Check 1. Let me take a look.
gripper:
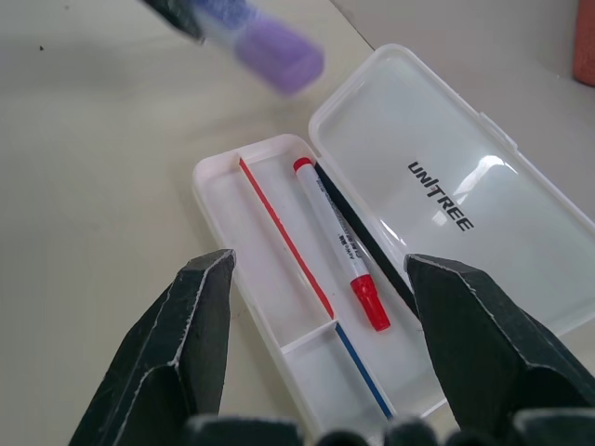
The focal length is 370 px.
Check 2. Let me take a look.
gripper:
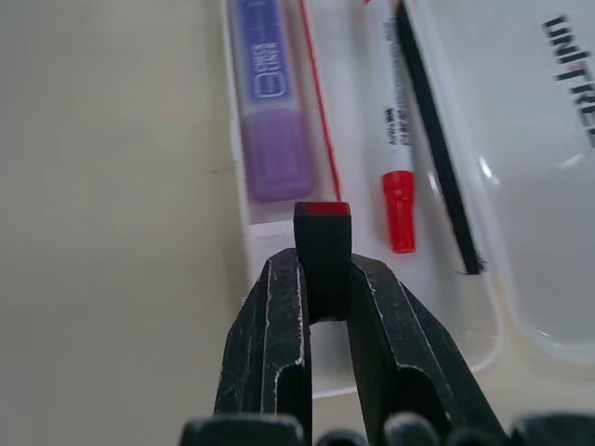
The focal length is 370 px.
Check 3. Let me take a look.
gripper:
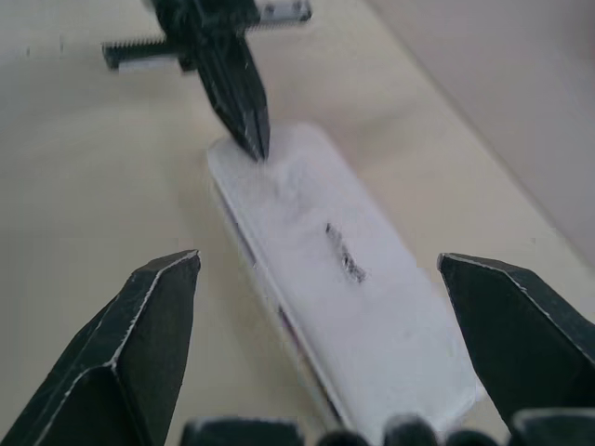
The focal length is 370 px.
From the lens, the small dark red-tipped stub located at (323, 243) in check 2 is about 3.4 inches away.
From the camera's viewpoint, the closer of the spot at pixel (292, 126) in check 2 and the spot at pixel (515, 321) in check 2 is the spot at pixel (515, 321) in check 2.
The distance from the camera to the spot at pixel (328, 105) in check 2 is 6.4 inches.
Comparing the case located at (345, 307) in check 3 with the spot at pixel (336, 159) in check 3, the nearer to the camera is the case located at (345, 307) in check 3.
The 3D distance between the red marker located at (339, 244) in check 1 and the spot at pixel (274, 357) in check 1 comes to 3.0 inches.
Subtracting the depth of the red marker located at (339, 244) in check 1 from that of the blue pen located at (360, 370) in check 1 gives -1.2 inches.
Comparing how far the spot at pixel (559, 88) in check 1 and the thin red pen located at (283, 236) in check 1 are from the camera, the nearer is the thin red pen located at (283, 236) in check 1.
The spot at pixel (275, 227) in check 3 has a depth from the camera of 8.1 inches.
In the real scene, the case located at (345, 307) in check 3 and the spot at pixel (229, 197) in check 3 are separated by 3.5 inches, point to point.
